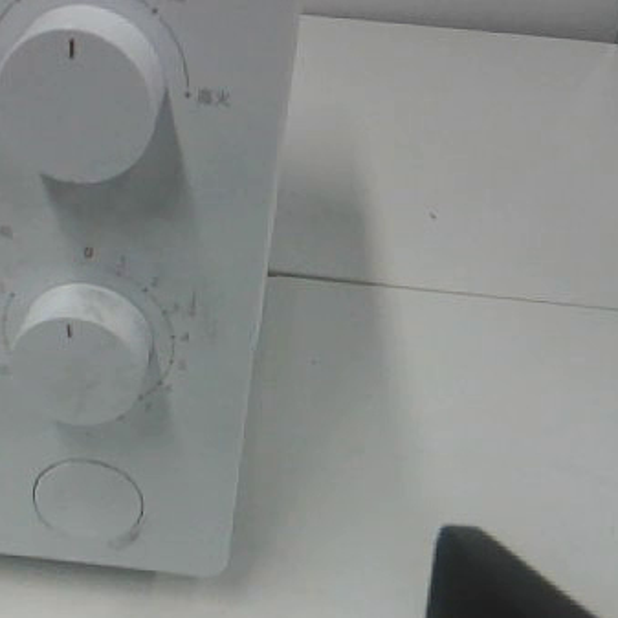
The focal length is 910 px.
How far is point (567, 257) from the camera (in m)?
0.562
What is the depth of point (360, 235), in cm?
56.9
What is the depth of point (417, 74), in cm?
86.6
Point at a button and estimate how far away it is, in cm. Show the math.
Location: (88, 503)
Opposite edges: (33, 490), (141, 509)
Apparent size = √((141 − 33)² + (509 − 490)²) = 110 px
True size ≈ 3.5 cm
Depth = focal length × true size ÷ apparent size = 910 × 3.5 ÷ 110 = 29.0 cm
